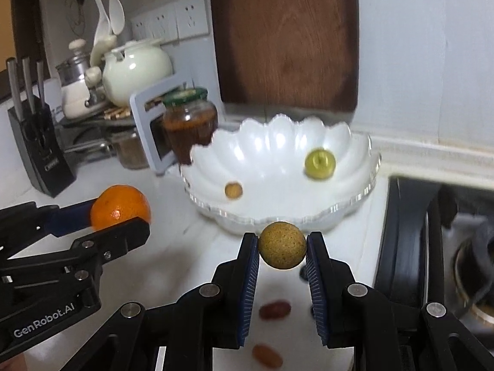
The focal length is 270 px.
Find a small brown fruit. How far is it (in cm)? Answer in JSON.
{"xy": [282, 244], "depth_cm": 11.3}
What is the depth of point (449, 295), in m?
0.213
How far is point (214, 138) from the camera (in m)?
0.443
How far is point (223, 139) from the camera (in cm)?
45.1
